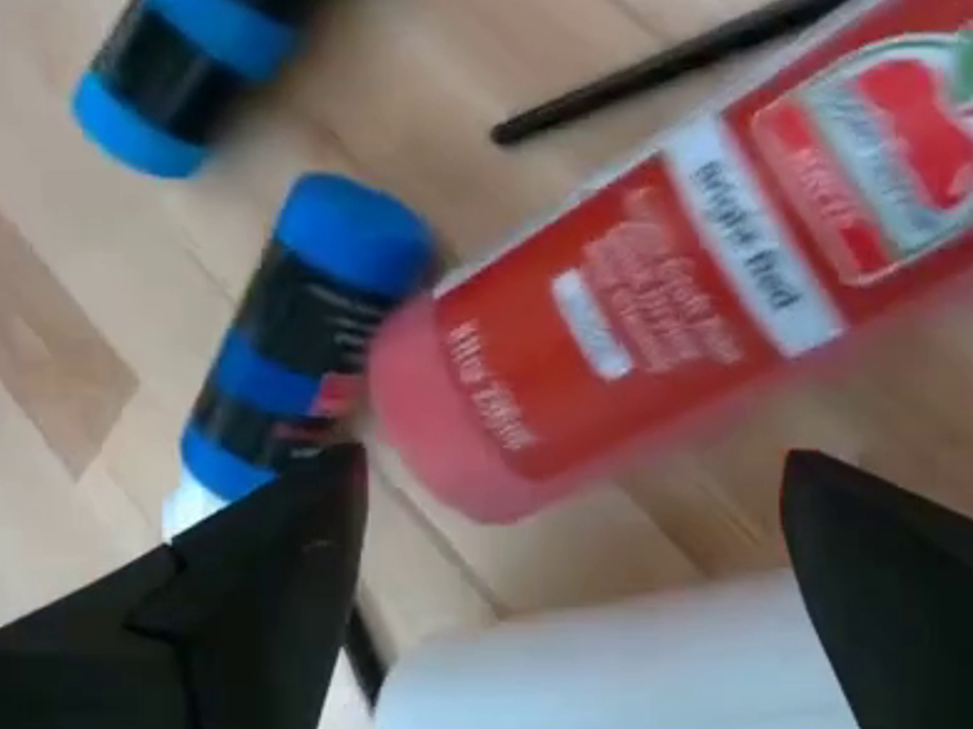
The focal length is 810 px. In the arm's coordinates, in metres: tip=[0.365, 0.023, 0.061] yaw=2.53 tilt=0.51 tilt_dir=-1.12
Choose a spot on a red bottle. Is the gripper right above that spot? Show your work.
Red bottle: pixel (827, 215)
Where the gripper would land: (645, 432)
Gap right in the image ≈ 0.028 m
Gap up in the image ≈ 0.035 m
Image right, in the arm's axes = (cos(yaw), sin(yaw)) = (cos(2.53), sin(2.53)) = (-0.819, 0.574)
Image up, in the arm's axes = (-sin(yaw), cos(yaw)) = (-0.574, -0.819)
Move = gap right × image right + gap up × image up = 0.028 × (-0.819, 0.574) + 0.035 × (-0.574, -0.819) = (-0.043, -0.013) m
Target = tip + move = (0.365, 0.023) + (-0.043, -0.013) = (0.322, 0.010) m
Length of the move = √((-0.043)² + (-0.013)²) = 0.045 m
Lined up (within 0.02 m)? 0.045 ≥ 0.02, so no
